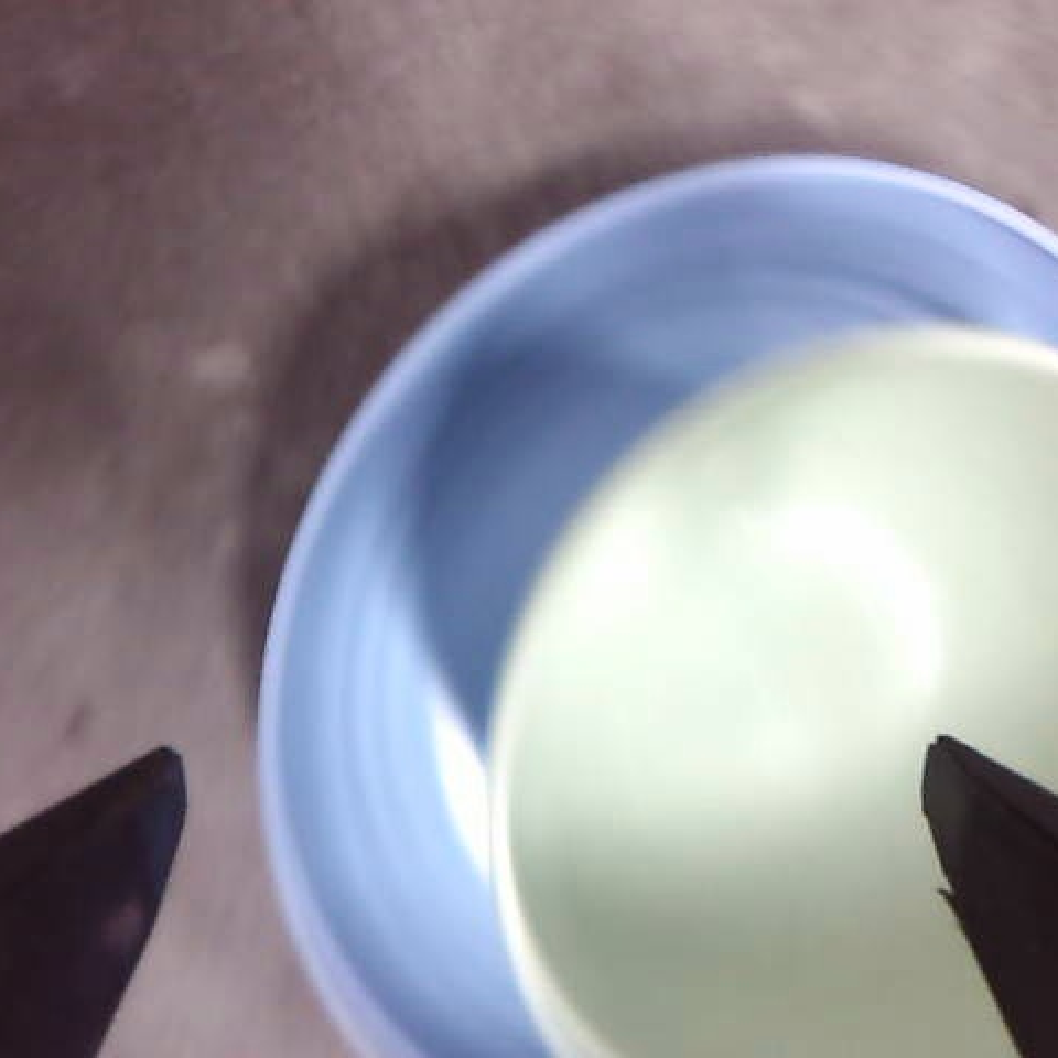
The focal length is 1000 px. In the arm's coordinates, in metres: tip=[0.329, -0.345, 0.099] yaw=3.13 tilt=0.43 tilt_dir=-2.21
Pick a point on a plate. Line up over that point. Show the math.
Plate: pixel (389, 660)
Where the gripper would land: (517, 724)
Offset right in the picture ≈ -0.016 m
Offset up in the picture ≈ 0.006 m
Picture right, in the arm's axes = (cos(yaw), sin(yaw)) = (cos(3.13), sin(3.13)) = (-1.000, 0.012)
Picture up, in the arm's axes = (-sin(yaw), cos(yaw)) = (-0.012, -1.000)
Move = offset right × picture right + offset up × picture up = -0.016 × (-1.000, 0.012) + 0.006 × (-0.012, -1.000) = (0.016, -0.006) m
New position = tip + move = (0.329, -0.345) + (0.016, -0.006) = (0.345, -0.351) m
Distance to move = √(0.016² + (-0.006)²) = 0.017 m
Already lined up (within 0.02 m)? 0.017 < 0.02, so yes
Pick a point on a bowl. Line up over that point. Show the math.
Bowl: pixel (849, 706)
Where the gripper would land: (517, 724)
Offset right in the picture ≈ 0.080 m
Offset up in the picture ≈ -0.009 m
Picture right, in the arm's axes = (cos(yaw), sin(yaw)) = (cos(3.13), sin(3.13)) = (-1.000, 0.012)
Picture up, in the arm's axes = (-sin(yaw), cos(yaw)) = (-0.012, -1.000)
Move = offset right × picture right + offset up × picture up = 0.080 × (-1.000, 0.012) + (-0.009) × (-0.012, -1.000) = (-0.080, 0.010) m
New position = tip + move = (0.329, -0.345) + (-0.080, 0.010) = (0.249, -0.335) m
Distance to move = √((-0.080)² + 0.010²) = 0.081 m
Already lined up (within 0.02 m)? 0.081 ≥ 0.02, so no
